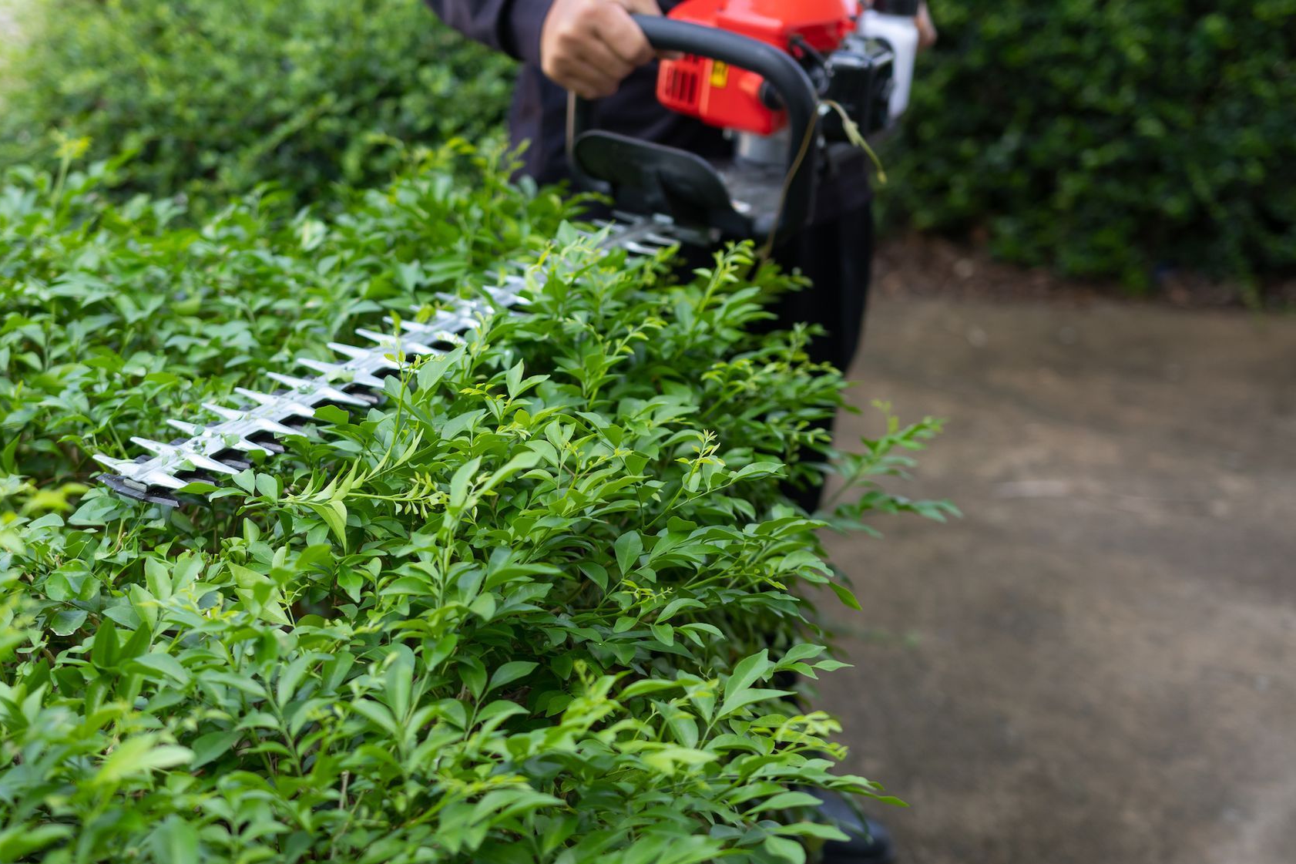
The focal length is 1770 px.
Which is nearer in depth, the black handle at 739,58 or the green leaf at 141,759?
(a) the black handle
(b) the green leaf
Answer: b
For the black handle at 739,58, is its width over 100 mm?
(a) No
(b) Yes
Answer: b
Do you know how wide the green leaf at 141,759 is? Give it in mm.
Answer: 20 mm
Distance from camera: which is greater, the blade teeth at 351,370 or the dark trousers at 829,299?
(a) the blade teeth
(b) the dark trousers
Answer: b
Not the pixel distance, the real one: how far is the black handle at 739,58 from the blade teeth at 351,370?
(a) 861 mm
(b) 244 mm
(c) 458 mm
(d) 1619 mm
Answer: c
